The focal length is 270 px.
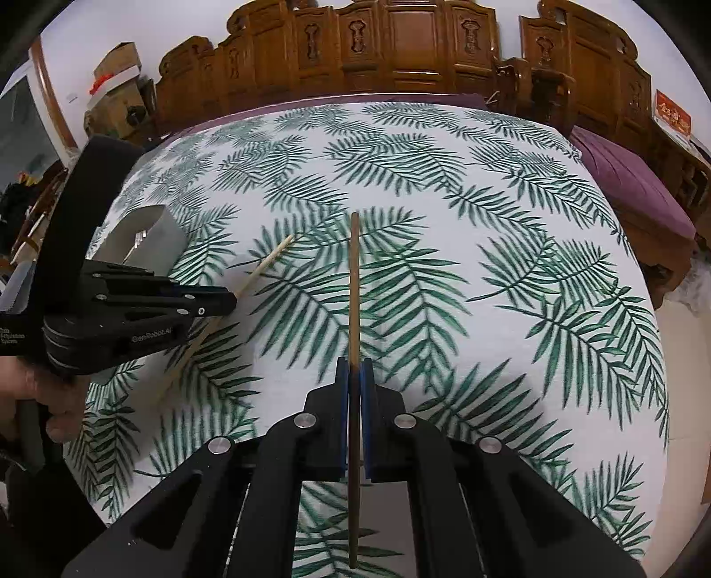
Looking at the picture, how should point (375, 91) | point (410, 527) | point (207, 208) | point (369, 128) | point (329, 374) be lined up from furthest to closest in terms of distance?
point (375, 91)
point (369, 128)
point (207, 208)
point (329, 374)
point (410, 527)

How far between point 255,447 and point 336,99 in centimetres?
122.1

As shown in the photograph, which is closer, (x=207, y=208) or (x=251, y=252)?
(x=251, y=252)

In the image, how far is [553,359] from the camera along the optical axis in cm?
14.9

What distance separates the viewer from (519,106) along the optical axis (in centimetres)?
42.6

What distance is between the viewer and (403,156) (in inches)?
12.50

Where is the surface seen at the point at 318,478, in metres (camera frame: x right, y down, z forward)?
(-0.010, 0.051, 0.066)

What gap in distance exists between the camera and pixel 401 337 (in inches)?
7.01

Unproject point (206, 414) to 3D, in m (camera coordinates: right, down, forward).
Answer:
(-0.105, 0.081, 0.162)

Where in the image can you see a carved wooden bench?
(399, 45)

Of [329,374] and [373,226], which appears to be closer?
[329,374]

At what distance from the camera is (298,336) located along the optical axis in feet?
0.621

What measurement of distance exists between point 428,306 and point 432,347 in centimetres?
3.1

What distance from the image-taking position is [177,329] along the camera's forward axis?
4.84 inches

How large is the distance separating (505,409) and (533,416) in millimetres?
21

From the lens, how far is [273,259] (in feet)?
0.776

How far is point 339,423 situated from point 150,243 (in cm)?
26.6

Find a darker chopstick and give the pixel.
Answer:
(353, 276)

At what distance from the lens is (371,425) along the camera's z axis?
8.1 cm
